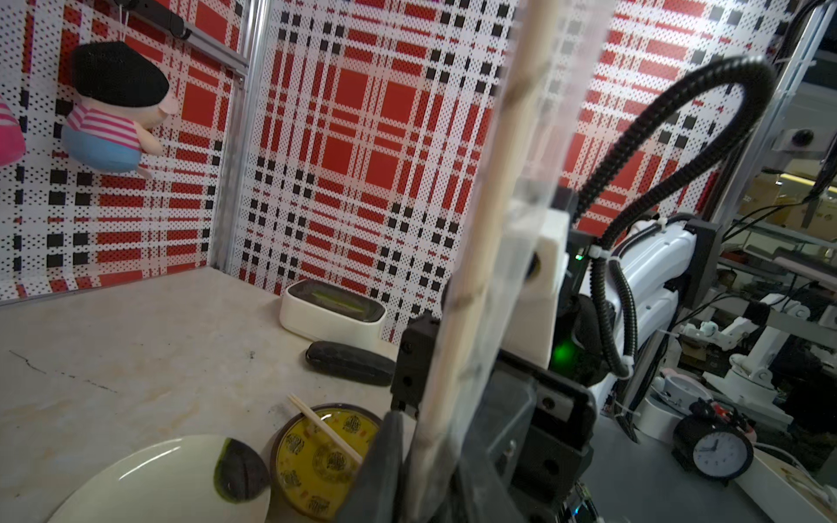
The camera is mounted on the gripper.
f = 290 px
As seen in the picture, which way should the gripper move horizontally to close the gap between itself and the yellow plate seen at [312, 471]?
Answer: left
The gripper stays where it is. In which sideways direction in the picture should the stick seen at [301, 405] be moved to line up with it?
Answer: right
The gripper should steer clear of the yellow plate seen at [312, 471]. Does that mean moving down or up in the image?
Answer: up
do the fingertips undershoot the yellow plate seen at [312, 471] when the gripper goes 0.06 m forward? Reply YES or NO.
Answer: YES
